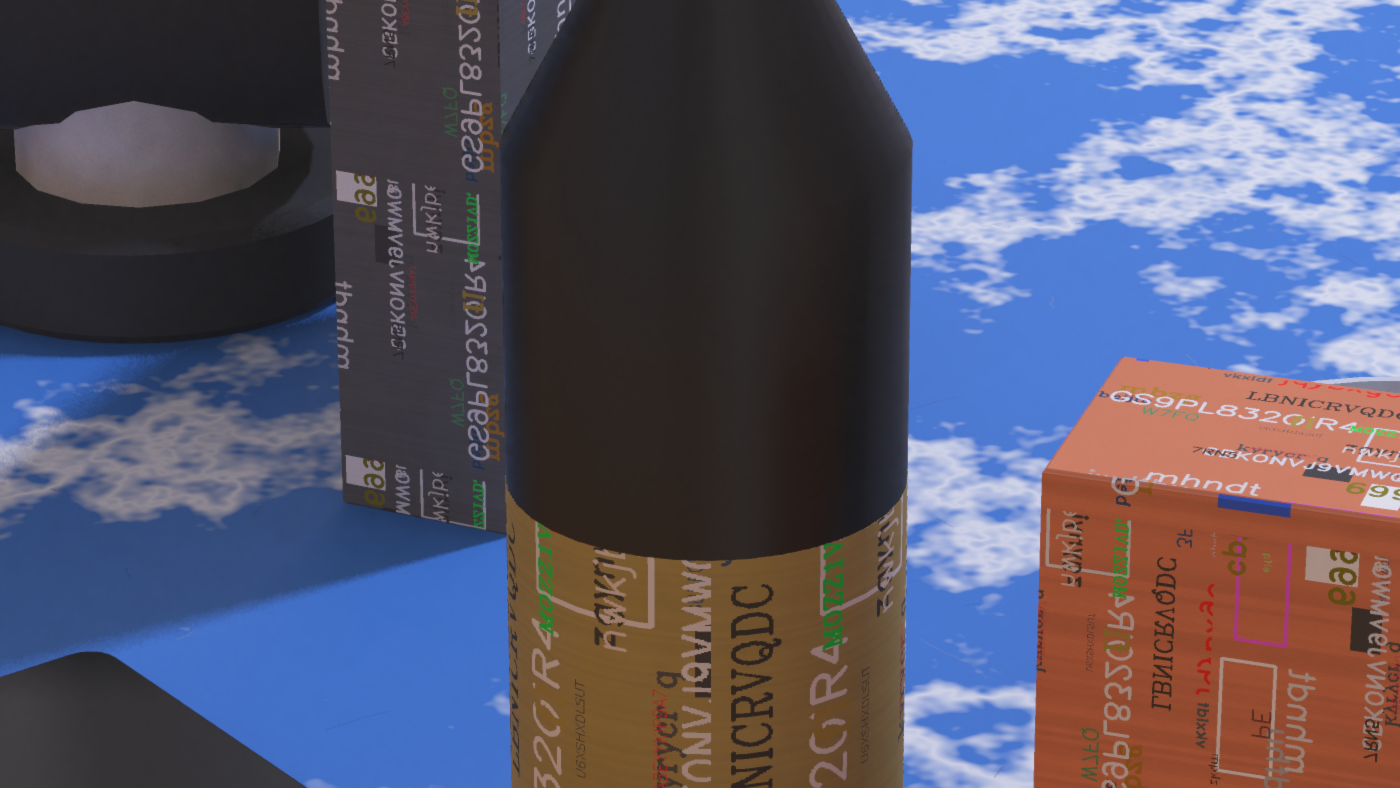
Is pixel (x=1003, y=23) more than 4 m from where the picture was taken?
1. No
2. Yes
1
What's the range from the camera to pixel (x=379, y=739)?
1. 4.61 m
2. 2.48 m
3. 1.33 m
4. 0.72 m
3
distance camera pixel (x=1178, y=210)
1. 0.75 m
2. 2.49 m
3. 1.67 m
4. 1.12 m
3
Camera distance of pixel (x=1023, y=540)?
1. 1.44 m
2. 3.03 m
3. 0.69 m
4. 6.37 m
1
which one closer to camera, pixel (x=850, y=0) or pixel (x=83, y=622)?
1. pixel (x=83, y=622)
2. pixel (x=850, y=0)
1
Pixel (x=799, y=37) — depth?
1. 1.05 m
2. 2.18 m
1
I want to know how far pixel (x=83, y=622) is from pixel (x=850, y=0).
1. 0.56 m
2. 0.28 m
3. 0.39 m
1
